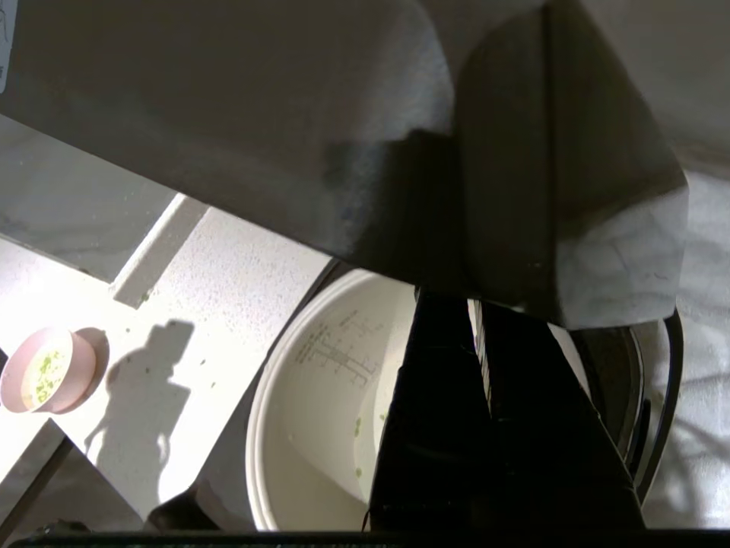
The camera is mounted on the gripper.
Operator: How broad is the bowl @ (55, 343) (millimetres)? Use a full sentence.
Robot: The physical width of the bowl @ (55, 343) comes out to 123mm.
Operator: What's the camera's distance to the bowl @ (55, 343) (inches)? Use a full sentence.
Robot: The camera is separated from the bowl @ (55, 343) by 27.3in.
